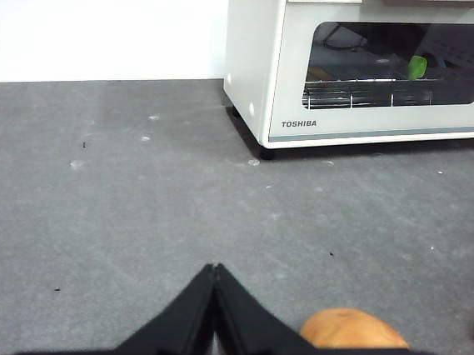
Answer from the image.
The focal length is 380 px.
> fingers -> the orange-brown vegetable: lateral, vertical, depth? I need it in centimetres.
Right 6.8 centimetres, down 5.4 centimetres, forward 4.7 centimetres
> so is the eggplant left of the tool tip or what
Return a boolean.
False
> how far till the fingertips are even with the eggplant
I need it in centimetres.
Roughly 33.8 centimetres
